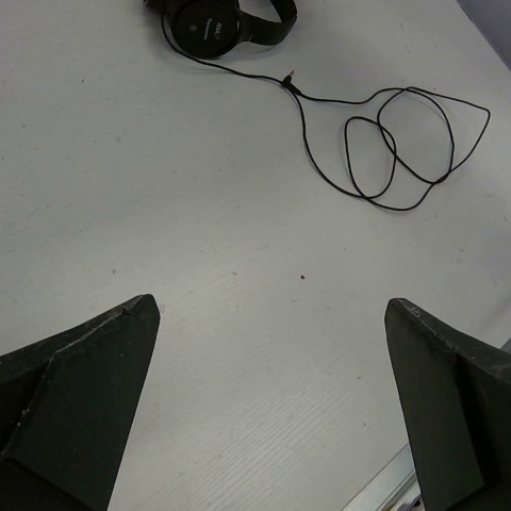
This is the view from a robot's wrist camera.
Query: how far is the dark earcup at (203, 26) in front of gripper along the direction its pointing
Report lengths in inches. Leave out the unit.
Result: 12.8
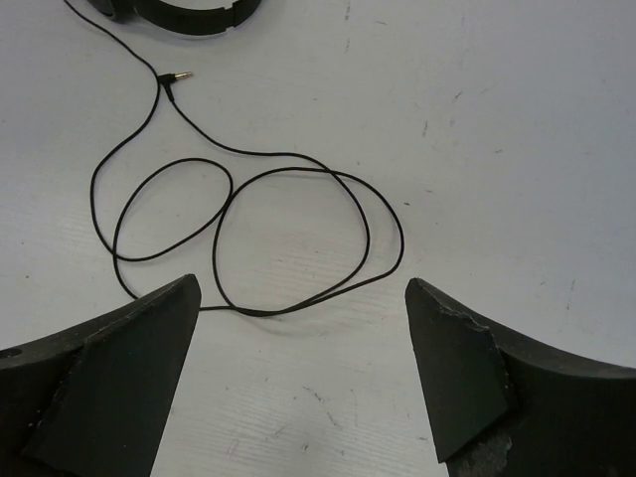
Query: how far is the small black on-ear headphones in front of gripper along the direction its pointing
Report lengths in inches. Leave out the unit.
Result: 10.4
